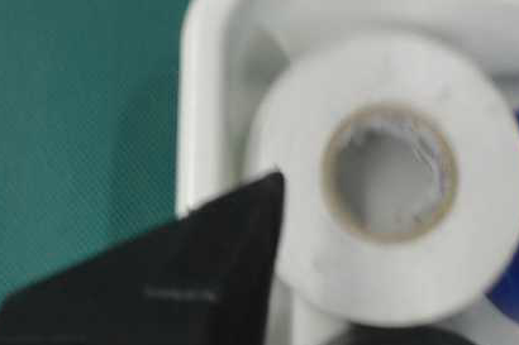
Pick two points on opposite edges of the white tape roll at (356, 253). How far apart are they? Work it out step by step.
Real size ≈ 7.7 cm
Edge pixels: (347, 39), (436, 318)
Size in the image = √((436 − 347)² + (318 − 39)²) = 293 px
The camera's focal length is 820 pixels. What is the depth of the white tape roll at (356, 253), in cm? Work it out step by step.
Distance = focal length × real size ÷ size in the image = 820 × 7.7 ÷ 293 = 21.5 cm
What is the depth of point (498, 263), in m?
0.211
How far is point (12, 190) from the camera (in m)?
0.218
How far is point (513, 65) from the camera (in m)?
0.263
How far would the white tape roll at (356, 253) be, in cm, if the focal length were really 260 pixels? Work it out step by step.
Distance = focal length × real size ÷ size in the image = 260 × 7.7 ÷ 293 = 6.8 cm
